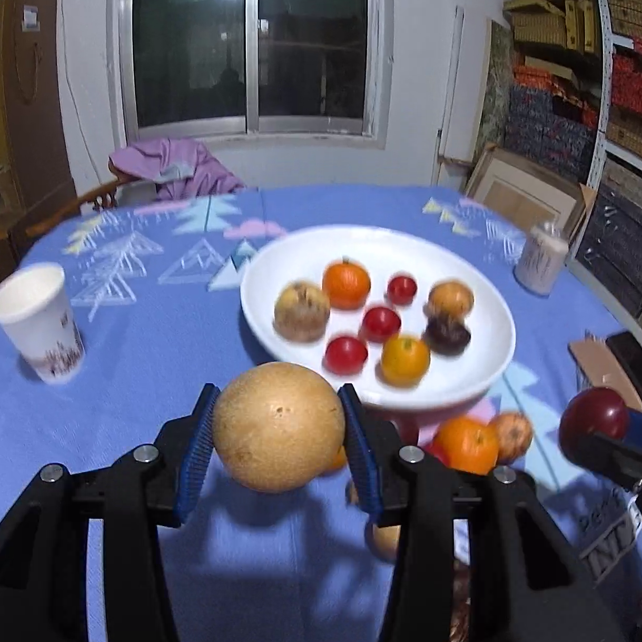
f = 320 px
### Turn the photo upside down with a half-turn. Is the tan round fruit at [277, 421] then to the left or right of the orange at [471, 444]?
right

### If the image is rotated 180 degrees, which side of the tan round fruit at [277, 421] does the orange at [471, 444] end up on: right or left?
left

